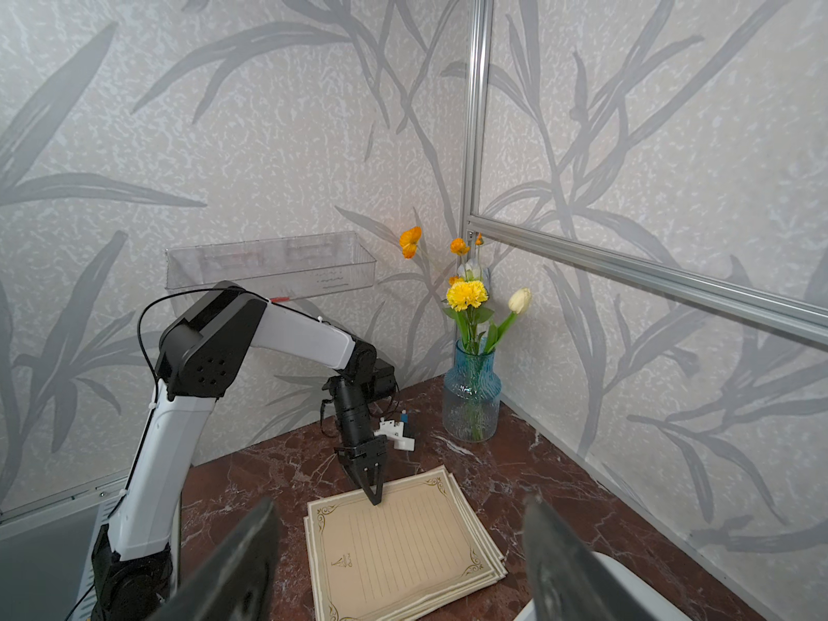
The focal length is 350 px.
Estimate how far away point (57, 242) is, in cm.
53.9
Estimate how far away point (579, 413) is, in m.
0.720
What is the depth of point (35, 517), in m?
0.622
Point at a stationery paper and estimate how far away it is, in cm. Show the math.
Pixel: (404, 555)
Edge pixels: (311, 574), (483, 527)
Span in the image = √((483 - 311)² + (574 - 527)²) = 178 px
Actual span ≈ 28.2 cm
Distance = focal length · actual span / span in the image = 350 · 28.2 / 178 = 55.4 cm
